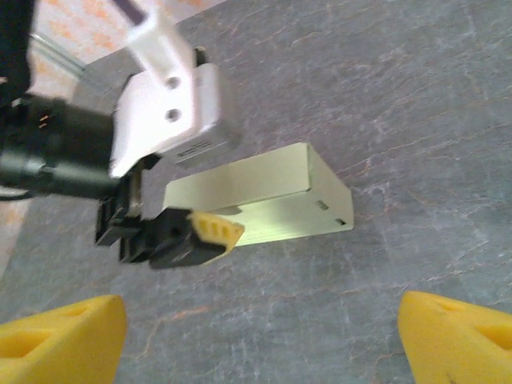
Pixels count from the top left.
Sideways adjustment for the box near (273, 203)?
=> Looks like 1 cm right.
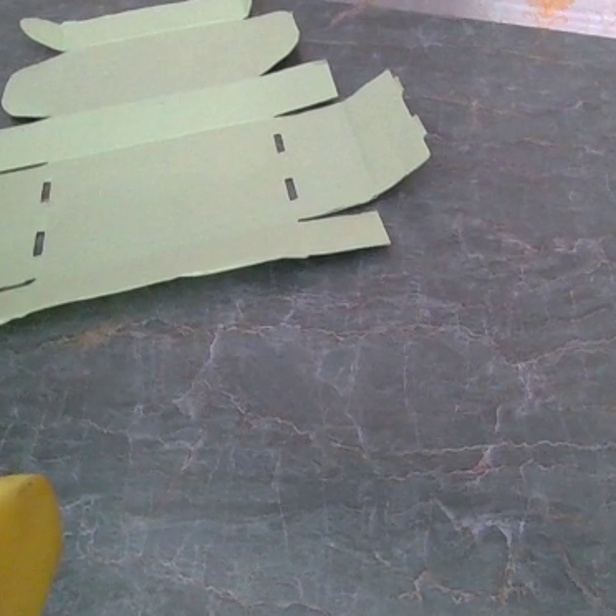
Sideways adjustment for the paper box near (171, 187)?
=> Looks like 12 cm left.
